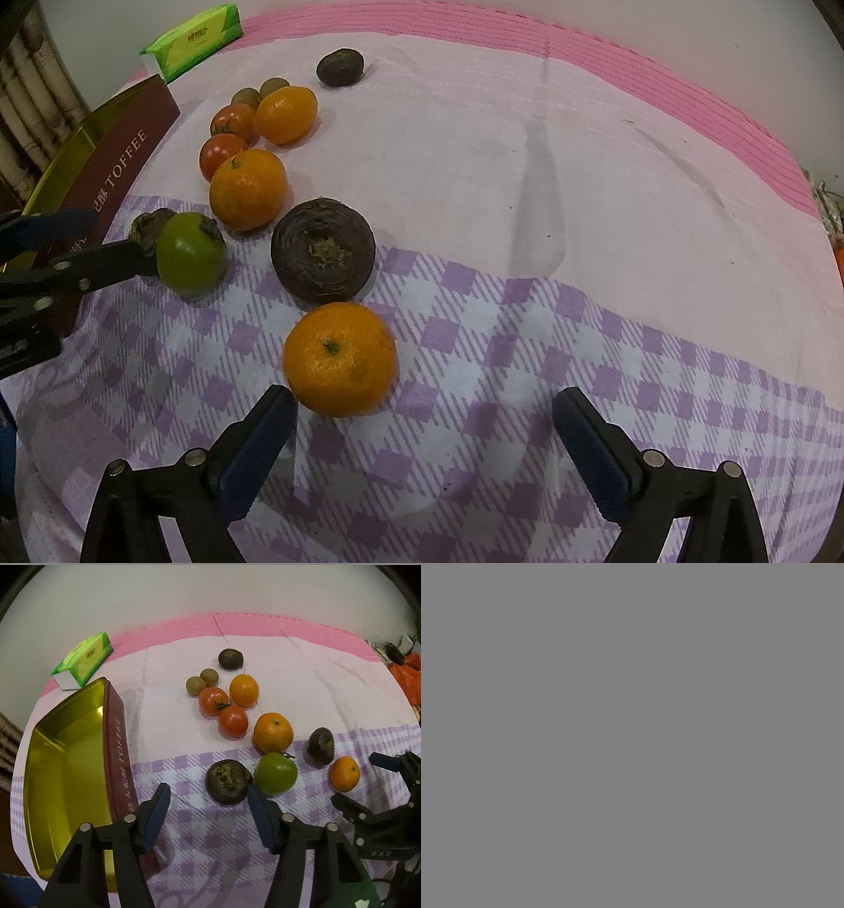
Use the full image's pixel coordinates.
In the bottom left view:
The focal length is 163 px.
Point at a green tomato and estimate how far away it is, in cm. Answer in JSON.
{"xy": [276, 773], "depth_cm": 12.1}
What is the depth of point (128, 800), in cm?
12.5
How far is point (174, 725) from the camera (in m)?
0.182
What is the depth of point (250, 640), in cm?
26.2
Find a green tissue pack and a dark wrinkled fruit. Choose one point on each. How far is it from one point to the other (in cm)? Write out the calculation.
Green tissue pack: pixel (84, 660), depth ≈ 21.9 cm
Dark wrinkled fruit: pixel (227, 781), depth ≈ 12.9 cm
Difference across the image ≈ 33.1 cm
Depth difference = 21.9 - 12.9 = 9.0 cm
Straight-line distance = √(difference across the image² + depth difference²) = √(33.1² + 9.0²) = 34.3 cm
